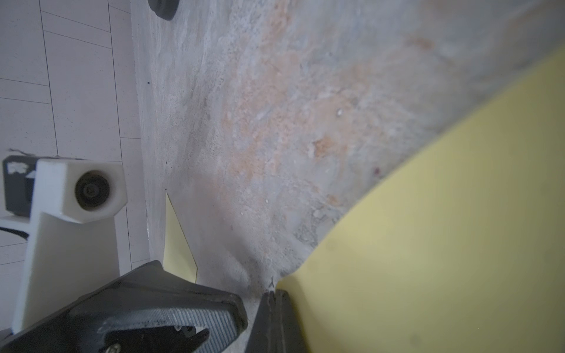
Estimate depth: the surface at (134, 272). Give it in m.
0.14m from the camera.
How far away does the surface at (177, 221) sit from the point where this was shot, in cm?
Looks like 26cm.
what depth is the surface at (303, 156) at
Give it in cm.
The surface at (303, 156) sits about 8cm away.
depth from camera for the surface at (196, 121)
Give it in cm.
Around 18cm.
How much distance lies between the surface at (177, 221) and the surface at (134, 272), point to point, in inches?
Straight line: 5in.
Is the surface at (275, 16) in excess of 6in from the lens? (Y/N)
N
